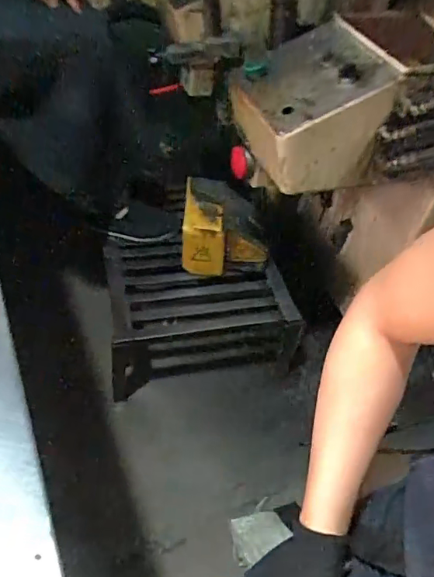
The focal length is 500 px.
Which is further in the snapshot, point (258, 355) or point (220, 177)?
point (258, 355)

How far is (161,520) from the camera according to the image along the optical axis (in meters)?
1.136

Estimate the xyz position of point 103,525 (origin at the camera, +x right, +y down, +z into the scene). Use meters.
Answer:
(-0.246, 0.516, 1.082)

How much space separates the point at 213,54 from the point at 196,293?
55.7cm

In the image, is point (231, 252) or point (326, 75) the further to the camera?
point (231, 252)

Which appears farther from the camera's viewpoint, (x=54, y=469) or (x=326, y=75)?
(x=54, y=469)

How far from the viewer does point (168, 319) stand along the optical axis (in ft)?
3.960

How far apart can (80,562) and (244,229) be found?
2.811 feet

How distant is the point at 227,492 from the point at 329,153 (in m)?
0.818

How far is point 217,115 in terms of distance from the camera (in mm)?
1083

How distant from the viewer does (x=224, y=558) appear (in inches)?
43.21

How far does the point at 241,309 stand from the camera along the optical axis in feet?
4.111

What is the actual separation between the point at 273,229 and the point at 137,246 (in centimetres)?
37.4

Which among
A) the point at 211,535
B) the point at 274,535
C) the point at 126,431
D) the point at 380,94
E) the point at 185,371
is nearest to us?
the point at 274,535

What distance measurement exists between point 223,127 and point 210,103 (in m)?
0.067

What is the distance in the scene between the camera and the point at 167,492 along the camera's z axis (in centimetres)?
119.4

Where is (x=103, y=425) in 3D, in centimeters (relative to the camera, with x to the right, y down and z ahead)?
(-27.7, 33.5, 121.9)

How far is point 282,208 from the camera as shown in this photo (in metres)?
1.351

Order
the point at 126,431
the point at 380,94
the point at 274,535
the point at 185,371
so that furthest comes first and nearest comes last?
the point at 185,371
the point at 126,431
the point at 380,94
the point at 274,535

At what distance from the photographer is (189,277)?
126.7cm

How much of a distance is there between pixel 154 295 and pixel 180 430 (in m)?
0.352

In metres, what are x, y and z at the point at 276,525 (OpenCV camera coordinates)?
(0.077, 0.310, 0.654)

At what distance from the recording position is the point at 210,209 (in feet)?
4.229
